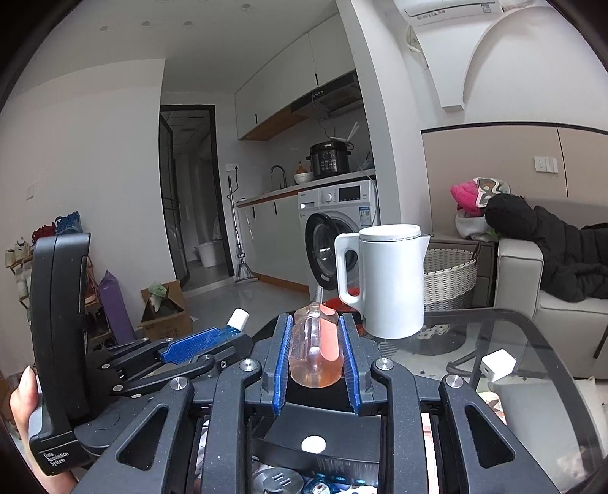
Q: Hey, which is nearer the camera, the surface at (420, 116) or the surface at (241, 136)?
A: The surface at (420, 116) is nearer the lens.
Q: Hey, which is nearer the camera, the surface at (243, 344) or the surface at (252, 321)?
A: The surface at (243, 344) is nearer the lens.
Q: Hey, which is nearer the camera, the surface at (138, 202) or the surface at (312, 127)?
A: The surface at (138, 202) is nearer the lens.
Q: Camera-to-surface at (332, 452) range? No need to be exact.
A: Approximately 0.2m.
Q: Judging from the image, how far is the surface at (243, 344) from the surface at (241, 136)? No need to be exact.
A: Estimated: 2.8m.
